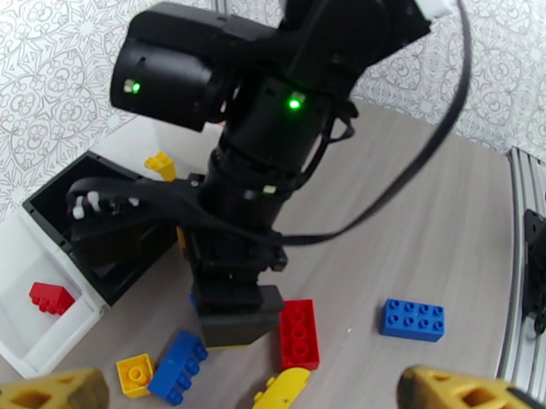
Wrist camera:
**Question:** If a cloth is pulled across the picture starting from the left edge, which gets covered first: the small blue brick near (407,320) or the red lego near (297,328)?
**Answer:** the red lego

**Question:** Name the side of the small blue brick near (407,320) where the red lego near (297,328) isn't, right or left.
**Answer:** right

